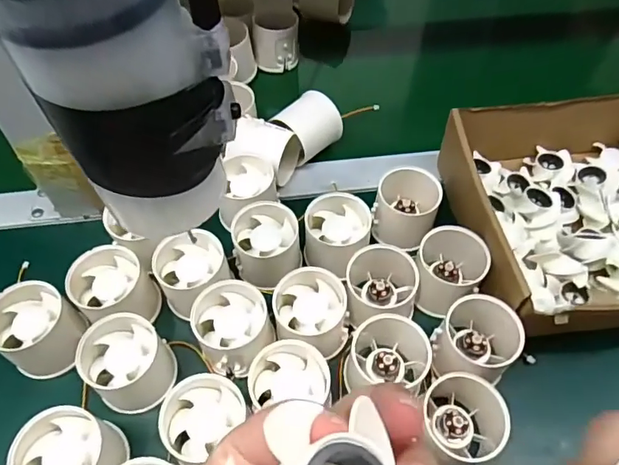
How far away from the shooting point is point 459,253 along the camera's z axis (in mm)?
394

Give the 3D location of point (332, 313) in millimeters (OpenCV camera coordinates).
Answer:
(17, 57, 343)

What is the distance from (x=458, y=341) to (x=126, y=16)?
0.976ft

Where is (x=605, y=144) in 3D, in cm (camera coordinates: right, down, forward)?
(28.3, -8.4, 46.5)

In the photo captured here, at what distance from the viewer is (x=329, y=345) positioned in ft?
1.147

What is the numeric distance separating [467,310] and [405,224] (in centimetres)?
8.4

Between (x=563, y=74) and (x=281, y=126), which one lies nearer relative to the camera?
(x=281, y=126)

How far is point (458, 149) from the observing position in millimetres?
401

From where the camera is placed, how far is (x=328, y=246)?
376 mm

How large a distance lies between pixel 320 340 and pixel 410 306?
0.078 meters

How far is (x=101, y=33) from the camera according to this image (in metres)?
0.131

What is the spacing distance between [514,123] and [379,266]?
0.178 meters

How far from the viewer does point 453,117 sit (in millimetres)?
409

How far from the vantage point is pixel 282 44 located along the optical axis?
531 millimetres

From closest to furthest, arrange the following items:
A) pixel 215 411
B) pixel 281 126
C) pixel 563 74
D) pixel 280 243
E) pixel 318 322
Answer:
pixel 215 411
pixel 318 322
pixel 280 243
pixel 281 126
pixel 563 74

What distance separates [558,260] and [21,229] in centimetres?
44.8

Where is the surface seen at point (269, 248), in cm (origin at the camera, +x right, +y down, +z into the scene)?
(-3.1, 1.2, 37.4)

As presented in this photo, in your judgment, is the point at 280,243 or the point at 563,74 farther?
the point at 563,74

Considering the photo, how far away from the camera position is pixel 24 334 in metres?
0.334

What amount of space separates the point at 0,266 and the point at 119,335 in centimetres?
15.7

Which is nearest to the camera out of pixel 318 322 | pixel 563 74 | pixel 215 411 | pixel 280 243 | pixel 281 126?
pixel 215 411

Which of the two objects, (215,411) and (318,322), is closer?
(215,411)

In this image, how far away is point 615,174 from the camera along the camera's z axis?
1.472 ft
